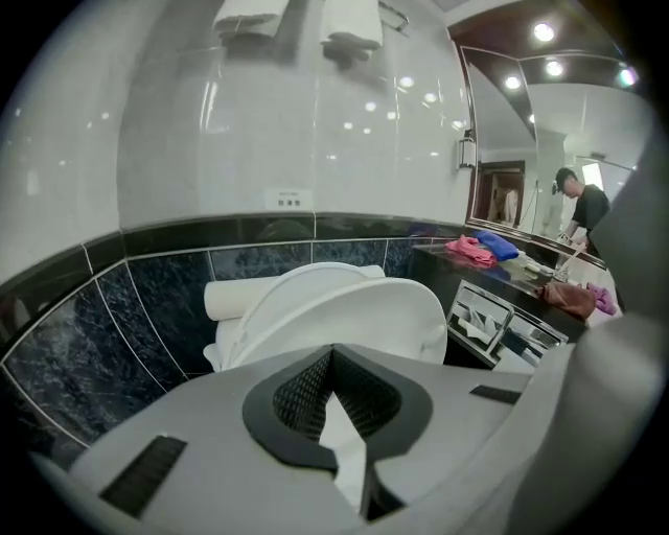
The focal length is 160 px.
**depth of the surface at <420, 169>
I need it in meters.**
about 0.407m

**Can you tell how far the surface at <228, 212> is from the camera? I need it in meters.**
about 0.276m

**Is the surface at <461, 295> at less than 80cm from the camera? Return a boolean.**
true

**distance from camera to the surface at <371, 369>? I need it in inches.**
about 2.8in

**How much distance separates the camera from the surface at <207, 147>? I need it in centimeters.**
about 21.3cm

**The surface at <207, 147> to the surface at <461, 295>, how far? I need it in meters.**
about 0.687m

